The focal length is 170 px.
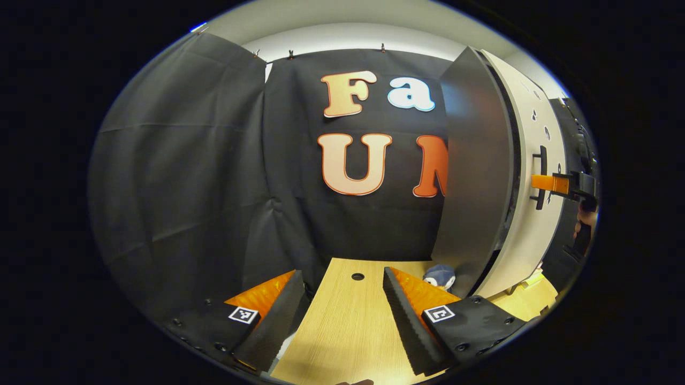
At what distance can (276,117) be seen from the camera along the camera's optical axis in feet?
2.393

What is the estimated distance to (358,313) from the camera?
435mm

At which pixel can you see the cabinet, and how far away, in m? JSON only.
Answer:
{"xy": [477, 176], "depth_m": 0.339}

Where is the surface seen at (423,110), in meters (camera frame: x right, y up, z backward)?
(0.381, 0.449, -0.644)

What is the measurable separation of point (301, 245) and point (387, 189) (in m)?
0.551

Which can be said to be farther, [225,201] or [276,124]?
[276,124]

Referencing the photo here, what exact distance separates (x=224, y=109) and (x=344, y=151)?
1.897 feet

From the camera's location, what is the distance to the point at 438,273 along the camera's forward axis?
1.211 ft

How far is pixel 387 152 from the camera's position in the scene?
0.701 m

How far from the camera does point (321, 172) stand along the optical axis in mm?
788

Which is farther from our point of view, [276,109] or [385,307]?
[276,109]

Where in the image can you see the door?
(527, 176)

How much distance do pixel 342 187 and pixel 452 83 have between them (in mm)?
678

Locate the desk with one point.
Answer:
[348,331]

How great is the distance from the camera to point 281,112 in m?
0.729

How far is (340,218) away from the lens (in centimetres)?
81.9

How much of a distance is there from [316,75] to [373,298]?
3.898 ft

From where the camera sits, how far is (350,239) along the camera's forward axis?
0.831m

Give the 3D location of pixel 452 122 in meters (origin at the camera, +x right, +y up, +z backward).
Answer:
(0.380, 0.281, -0.446)

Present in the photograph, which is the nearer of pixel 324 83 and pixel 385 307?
pixel 385 307
